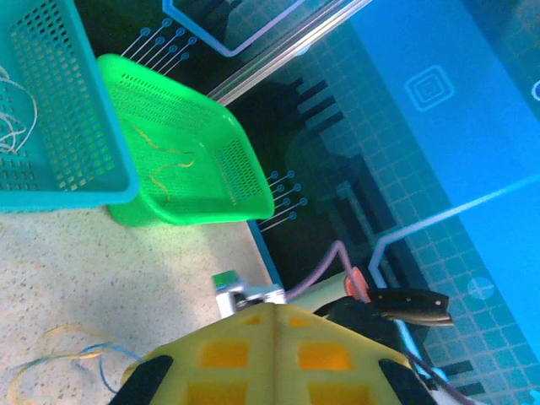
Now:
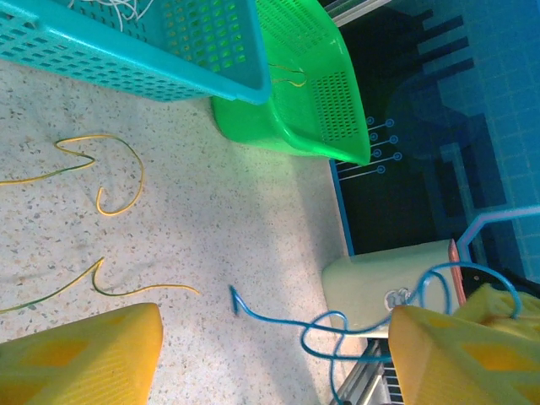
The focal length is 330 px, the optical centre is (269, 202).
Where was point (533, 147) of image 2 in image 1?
[403, 174]
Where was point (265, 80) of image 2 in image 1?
[131, 180]
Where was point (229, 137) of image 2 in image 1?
[125, 225]
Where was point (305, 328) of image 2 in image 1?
hidden
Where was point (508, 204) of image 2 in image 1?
[398, 225]
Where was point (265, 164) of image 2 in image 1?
[170, 239]
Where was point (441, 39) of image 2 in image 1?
[314, 99]
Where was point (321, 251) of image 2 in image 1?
hidden
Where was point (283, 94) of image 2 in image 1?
[184, 170]
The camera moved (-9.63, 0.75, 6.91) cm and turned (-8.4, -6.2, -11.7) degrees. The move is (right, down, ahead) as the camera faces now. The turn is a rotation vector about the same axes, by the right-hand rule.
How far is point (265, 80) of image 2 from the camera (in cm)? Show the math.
Match in image 1: (131, 180)
Lens distortion: small
Without the rotation = (131, 180) rotated by (8.4, 6.2, 11.7) degrees = (180, 109)
Parallax in x = 180 - 265 = -85 px
Pixels from centre = 180 - 269 = -89 px
Depth = (focal length * move right - pixels from centre * move ahead) / parallax = (330 * (-9.63) - (-89) * 6.91) / (-85) = (-3177.9 - (-614.99)) / (-85) = -2562.91 / (-85) = 30.2 cm
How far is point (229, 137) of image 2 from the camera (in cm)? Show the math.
Match in image 1: (125, 225)
Lens distortion: small
Without the rotation = (125, 225) rotated by (8.4, 6.2, 11.7) degrees = (168, 152)
Parallax in x = 168 - 229 = -61 px
Pixels from centre = 168 - 269 = -101 px
Depth = (focal length * move right - pixels from centre * move ahead) / parallax = (330 * (-9.63) - (-101) * 6.91) / (-61) = (-3177.9 - (-697.91)) / (-61) = -2479.99 / (-61) = 40.7 cm
